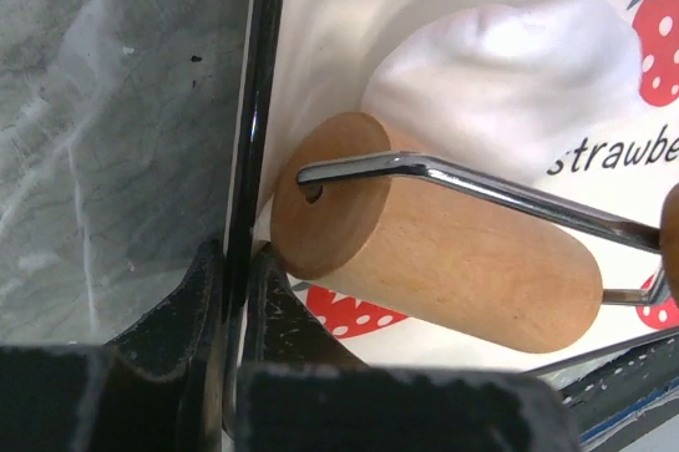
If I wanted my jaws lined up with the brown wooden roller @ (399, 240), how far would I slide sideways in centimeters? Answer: right 3.5
